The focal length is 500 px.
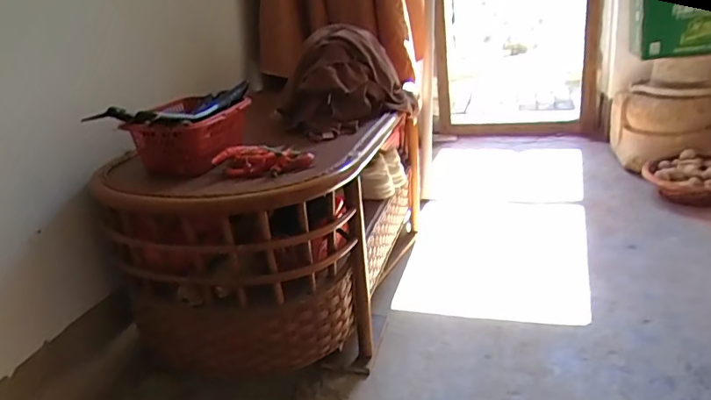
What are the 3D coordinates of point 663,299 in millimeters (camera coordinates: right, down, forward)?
(814, 264, 1325)

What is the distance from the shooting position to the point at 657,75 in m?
1.982

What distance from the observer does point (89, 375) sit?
1103mm

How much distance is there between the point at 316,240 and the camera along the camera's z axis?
3.176 ft

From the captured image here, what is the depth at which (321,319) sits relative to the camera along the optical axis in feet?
3.380

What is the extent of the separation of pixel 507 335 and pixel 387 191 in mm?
502

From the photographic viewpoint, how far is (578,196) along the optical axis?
260.3cm

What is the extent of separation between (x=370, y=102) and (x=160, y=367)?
2.862 feet

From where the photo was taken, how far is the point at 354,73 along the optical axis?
1376mm

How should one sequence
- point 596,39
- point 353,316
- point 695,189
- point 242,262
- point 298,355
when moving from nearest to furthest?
point 242,262, point 298,355, point 353,316, point 695,189, point 596,39

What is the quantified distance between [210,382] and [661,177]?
66.01 inches

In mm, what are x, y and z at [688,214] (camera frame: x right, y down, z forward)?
(1137, 49, 1708)

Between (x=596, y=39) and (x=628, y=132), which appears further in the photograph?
(x=596, y=39)

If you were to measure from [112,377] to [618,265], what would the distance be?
1.417 meters

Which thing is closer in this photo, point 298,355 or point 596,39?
point 298,355

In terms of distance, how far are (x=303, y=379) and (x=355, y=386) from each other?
126 mm

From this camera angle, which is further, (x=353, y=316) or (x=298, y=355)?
(x=353, y=316)

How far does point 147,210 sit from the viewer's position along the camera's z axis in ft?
3.148

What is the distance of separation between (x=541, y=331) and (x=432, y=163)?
136.2 cm

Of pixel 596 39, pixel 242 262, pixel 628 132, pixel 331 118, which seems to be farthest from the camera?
pixel 596 39

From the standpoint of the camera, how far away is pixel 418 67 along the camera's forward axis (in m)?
1.990

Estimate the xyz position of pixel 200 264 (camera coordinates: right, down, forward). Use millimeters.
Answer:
(-290, 121, 937)

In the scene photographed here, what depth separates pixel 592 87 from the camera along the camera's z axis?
2.448 metres
